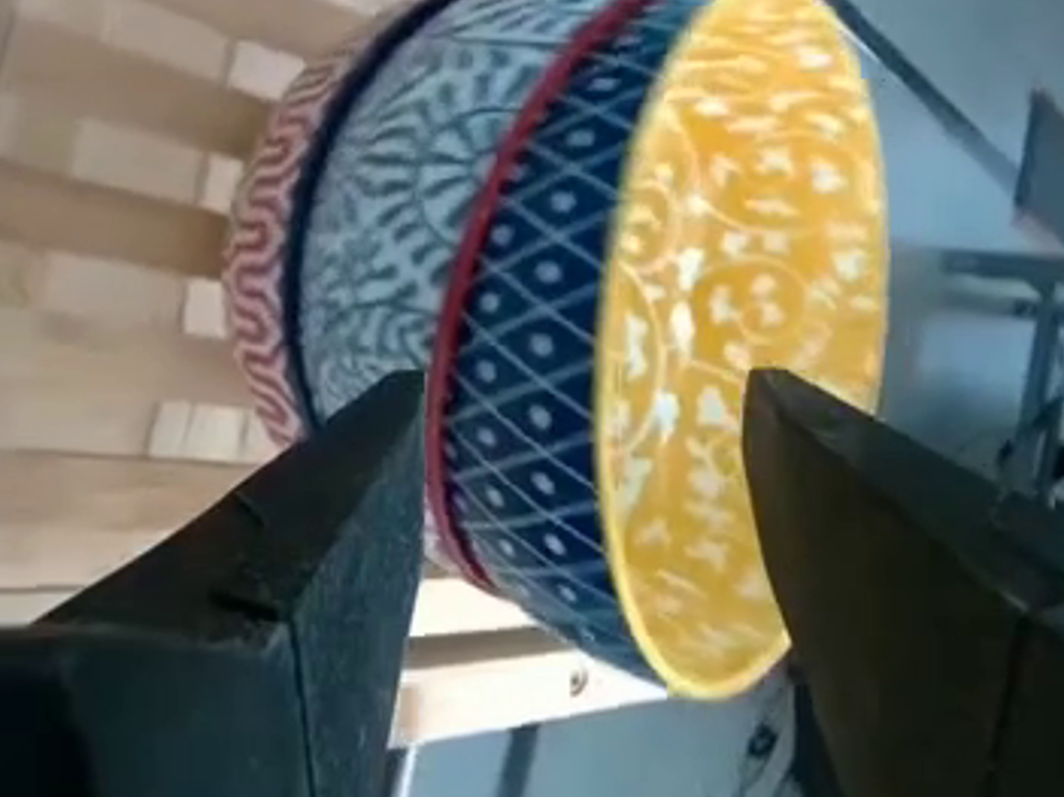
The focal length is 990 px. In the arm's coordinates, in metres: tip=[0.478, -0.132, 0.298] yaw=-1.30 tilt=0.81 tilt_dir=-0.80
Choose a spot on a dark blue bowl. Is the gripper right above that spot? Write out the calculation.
Dark blue bowl: pixel (538, 350)
Going straight down, the gripper lands at: (277, 367)
Gap right in the image ~ 0.010 m
Gap up in the image ~ 0.006 m
Image right, in the arm's axes = (cos(yaw), sin(yaw)) = (cos(-1.30), sin(-1.30)) = (0.267, -0.964)
Image up, in the arm's axes = (-sin(yaw), cos(yaw)) = (0.964, 0.267)
Move = gap right * image right + gap up * image up = 0.010 * (0.267, -0.964) + 0.006 * (0.964, 0.267) = (0.008, -0.008) m
Goal = tip + move = (0.478, -0.132) + (0.008, -0.008) = (0.486, -0.140) m
Length of the move = sqrt(0.008**2 + (-0.008)**2) = 0.011 m
Lined up (within 0.02 m)? 0.011 < 0.02, so yes
